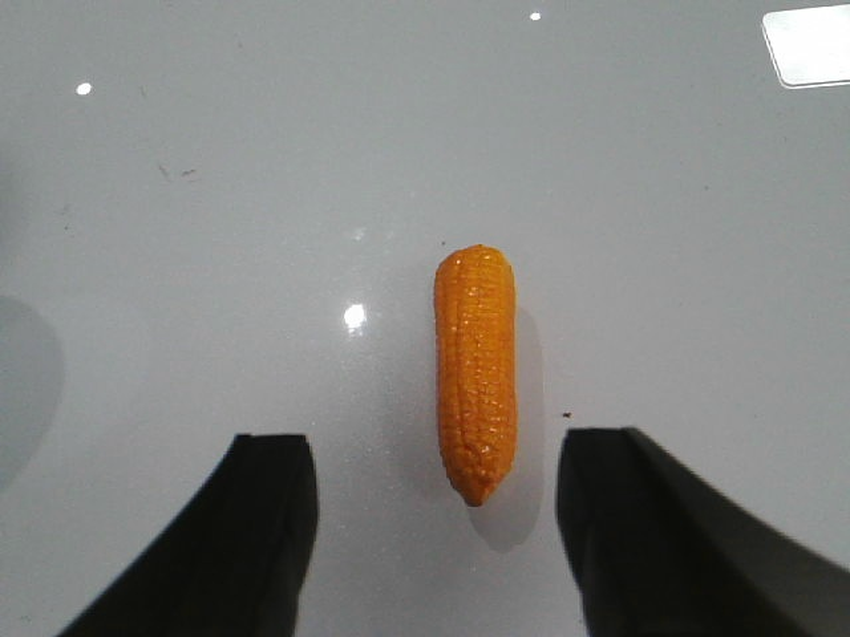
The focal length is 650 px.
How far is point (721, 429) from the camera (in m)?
0.328
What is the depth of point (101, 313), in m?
0.423
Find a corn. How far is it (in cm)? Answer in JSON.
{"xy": [473, 284], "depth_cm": 33.9}
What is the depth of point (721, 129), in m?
0.421
